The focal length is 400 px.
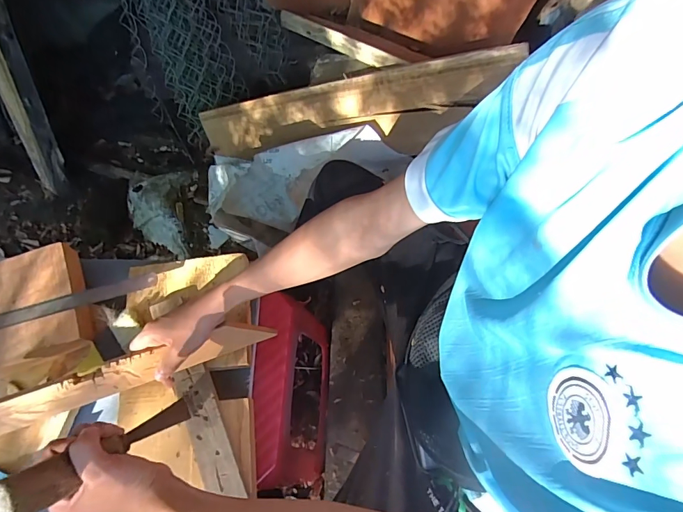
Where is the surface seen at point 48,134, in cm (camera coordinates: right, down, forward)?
(-76.5, -31.7, 103.8)

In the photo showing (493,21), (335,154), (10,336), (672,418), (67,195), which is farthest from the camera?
(67,195)

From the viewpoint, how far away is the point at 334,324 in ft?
2.857

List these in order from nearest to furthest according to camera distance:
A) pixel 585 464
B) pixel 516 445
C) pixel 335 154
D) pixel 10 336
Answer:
pixel 585 464 < pixel 516 445 < pixel 10 336 < pixel 335 154

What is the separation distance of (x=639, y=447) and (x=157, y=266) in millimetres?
546

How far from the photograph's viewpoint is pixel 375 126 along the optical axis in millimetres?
928

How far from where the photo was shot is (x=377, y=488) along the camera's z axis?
453 mm

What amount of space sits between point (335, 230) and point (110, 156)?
3.821 ft

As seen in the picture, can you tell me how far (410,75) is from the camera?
86.8 centimetres

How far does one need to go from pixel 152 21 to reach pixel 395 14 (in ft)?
2.140

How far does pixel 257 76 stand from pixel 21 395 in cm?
100.1

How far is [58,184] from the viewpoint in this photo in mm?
1145

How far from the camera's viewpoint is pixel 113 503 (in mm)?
326

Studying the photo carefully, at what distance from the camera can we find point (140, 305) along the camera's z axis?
1.765ft

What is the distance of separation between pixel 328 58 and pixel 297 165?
0.370 m

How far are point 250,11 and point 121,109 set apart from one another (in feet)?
1.667

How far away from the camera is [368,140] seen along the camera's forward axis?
36.60 inches

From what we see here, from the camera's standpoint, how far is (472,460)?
0.365 meters

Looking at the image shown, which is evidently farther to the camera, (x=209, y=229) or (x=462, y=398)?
(x=209, y=229)

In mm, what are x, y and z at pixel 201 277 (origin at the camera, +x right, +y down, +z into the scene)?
(-194, 30, 554)

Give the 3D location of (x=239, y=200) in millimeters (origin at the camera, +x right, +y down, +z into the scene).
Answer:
(-245, -132, 959)

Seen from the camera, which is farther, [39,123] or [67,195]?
[67,195]

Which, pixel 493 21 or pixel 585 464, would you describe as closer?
pixel 585 464
